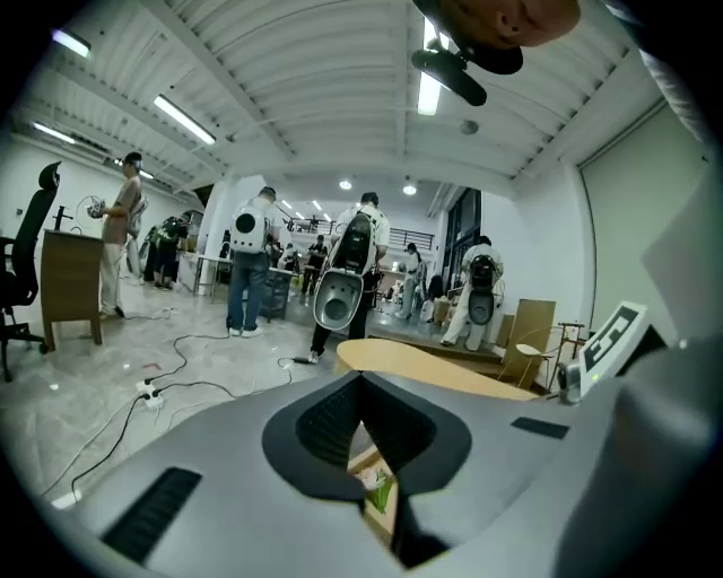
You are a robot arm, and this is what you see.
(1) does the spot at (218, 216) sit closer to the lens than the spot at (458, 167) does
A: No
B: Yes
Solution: A
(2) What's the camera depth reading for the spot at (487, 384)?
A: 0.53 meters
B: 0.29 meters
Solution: A
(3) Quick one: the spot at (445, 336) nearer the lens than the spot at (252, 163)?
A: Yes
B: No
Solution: A
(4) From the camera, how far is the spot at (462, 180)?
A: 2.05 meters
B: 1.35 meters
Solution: A
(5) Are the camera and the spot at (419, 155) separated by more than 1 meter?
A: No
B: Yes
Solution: B
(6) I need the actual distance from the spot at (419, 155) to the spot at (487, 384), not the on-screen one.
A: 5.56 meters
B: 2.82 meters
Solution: B
